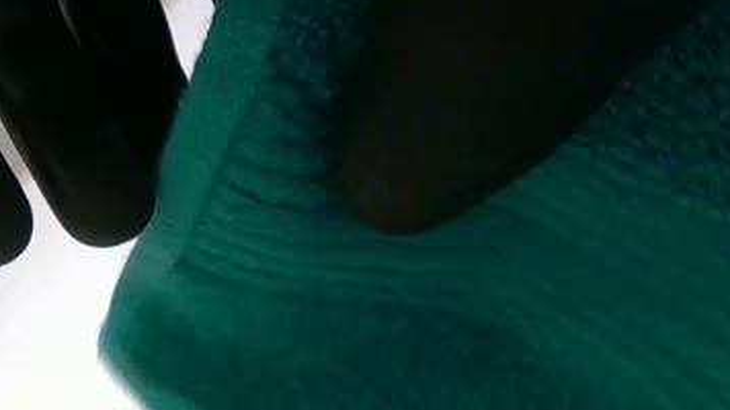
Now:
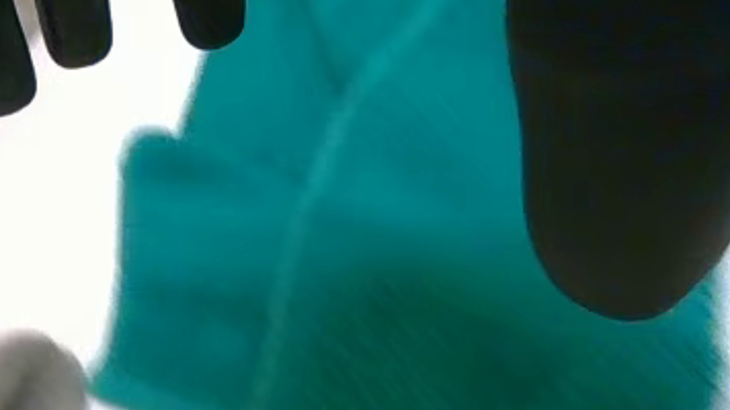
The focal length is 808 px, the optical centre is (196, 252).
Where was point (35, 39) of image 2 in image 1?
out of view
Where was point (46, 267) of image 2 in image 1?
out of view
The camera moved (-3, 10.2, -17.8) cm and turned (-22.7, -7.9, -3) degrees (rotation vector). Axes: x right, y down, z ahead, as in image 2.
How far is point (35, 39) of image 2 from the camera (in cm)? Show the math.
In image 1: out of view, so can't triangulate
Estimated depth ≈ 73.0 cm
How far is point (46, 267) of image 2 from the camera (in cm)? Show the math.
In image 1: out of view, so can't triangulate
Estimated depth ≈ 46.2 cm
